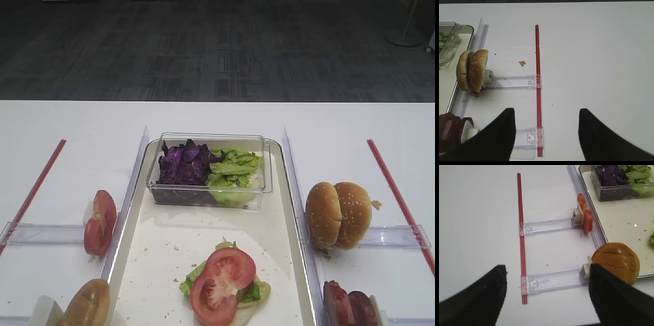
(1) Is the tray stand tomato slices at (586, 215) still farther away than 41cm along the line the tool tip is pointing?
Solution: No.
(2) teleop check: sideways distance from claw to the tray stand tomato slices at (586, 215)? (in centimeters)
Solution: Right: 8.5cm.
